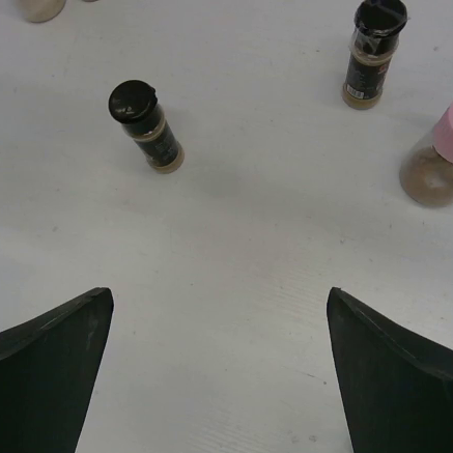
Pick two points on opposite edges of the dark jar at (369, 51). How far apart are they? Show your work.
Actual span ≈ 3.7 cm
Edges: (351, 45), (391, 59)
Span in pixels = √((391 − 351)² + (59 − 45)²) = 42 px
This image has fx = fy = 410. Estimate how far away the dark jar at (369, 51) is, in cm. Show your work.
Distance from the camera = focal length × actual span ÷ span in pixels = 410 × 3.7 ÷ 42 = 36.1 cm
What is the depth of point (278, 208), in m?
0.405
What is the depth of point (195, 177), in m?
0.425
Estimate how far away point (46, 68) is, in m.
0.485
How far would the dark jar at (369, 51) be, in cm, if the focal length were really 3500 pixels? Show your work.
Distance from the camera = focal length × actual span ÷ span in pixels = 3500 × 3.7 ÷ 42 = 308.3 cm
